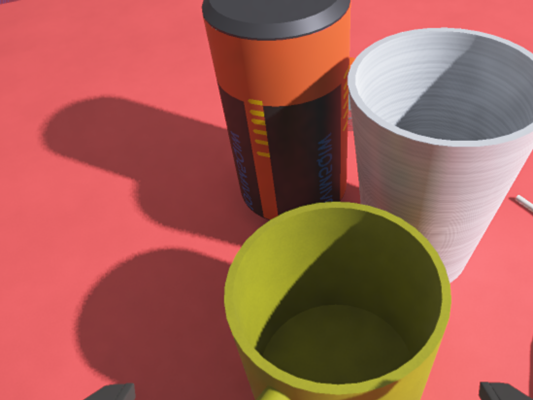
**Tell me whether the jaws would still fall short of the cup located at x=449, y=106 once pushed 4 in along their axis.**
Yes

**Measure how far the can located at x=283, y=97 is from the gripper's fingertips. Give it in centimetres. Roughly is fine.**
About 14 cm.

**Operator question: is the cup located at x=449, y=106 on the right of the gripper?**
Yes

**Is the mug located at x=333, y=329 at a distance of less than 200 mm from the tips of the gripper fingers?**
Yes

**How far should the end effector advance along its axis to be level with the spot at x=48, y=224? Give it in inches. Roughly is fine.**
7 in.

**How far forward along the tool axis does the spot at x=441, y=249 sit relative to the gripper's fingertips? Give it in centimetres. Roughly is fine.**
10 cm along the approach axis.

